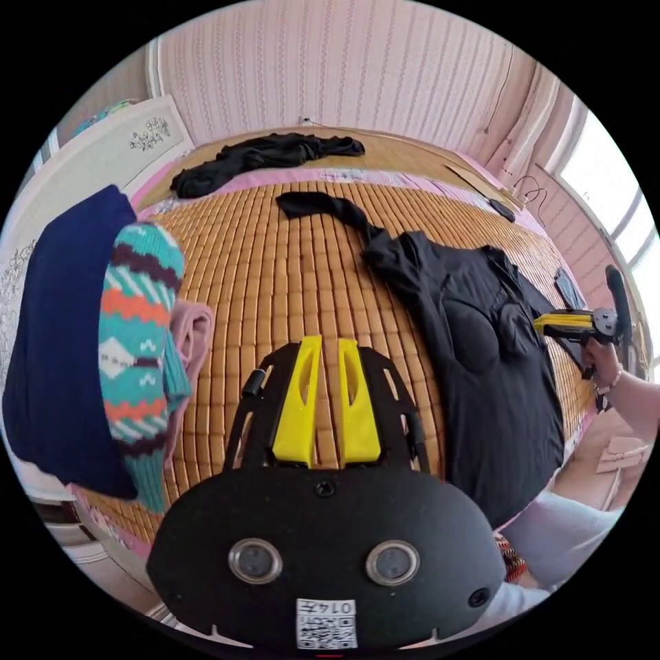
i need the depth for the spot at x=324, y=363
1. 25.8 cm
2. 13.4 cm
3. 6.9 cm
1.

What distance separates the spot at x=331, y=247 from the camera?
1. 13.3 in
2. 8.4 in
1.

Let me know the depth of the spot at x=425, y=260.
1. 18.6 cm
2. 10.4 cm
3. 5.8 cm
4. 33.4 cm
4.

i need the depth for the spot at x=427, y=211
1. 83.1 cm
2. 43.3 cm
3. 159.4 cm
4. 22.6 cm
2.

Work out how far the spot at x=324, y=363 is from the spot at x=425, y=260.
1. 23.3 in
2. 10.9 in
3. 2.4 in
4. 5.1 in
2.

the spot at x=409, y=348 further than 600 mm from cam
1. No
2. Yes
1.

